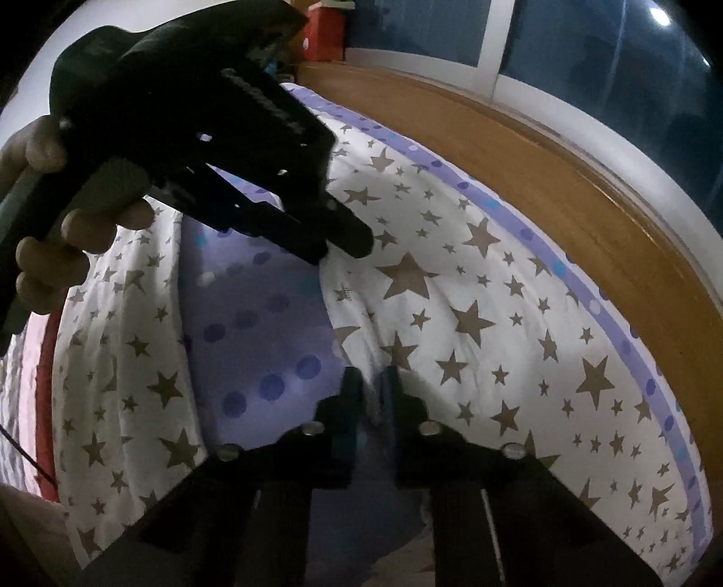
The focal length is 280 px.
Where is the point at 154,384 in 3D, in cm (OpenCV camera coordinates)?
(-10.2, 3.9, 10.1)

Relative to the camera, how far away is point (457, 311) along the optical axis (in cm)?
14.3

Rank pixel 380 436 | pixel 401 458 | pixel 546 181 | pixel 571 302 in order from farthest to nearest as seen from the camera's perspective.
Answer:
pixel 546 181 → pixel 571 302 → pixel 380 436 → pixel 401 458

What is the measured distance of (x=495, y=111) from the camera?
0.734ft

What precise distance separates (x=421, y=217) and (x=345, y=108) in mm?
392

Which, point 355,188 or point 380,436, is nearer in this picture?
point 380,436

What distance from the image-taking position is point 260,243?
167 millimetres

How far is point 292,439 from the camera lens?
0.076 m

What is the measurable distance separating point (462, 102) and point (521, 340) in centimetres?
27.9

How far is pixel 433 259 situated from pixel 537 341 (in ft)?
0.261

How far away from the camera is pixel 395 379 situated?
0.360 feet

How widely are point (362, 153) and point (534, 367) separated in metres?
0.243

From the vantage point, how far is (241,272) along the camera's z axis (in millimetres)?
152

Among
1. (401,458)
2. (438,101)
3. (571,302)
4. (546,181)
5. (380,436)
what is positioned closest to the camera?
(401,458)

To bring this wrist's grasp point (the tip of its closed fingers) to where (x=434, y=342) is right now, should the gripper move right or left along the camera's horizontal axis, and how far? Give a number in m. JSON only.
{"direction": "right", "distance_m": 0.031}

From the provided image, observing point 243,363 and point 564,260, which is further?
point 564,260

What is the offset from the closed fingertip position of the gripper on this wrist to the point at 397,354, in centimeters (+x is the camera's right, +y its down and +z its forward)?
(1.3, -1.3, 0.0)

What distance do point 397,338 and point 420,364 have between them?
0.017 meters

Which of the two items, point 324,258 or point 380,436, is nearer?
point 380,436

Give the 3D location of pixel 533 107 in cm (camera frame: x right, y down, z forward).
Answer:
(21.6, -25.7, 24.8)

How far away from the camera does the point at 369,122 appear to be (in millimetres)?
330

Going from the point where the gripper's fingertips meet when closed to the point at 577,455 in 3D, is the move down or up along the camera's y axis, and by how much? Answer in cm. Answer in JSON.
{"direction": "down", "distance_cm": 3.9}

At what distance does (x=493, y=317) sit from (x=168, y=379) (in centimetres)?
17.0

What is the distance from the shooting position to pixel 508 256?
174 millimetres

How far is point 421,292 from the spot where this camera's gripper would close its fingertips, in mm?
55

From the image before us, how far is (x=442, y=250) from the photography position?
17.3 cm

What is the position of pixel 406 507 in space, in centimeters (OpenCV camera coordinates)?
(1.5, 8.1, 8.9)
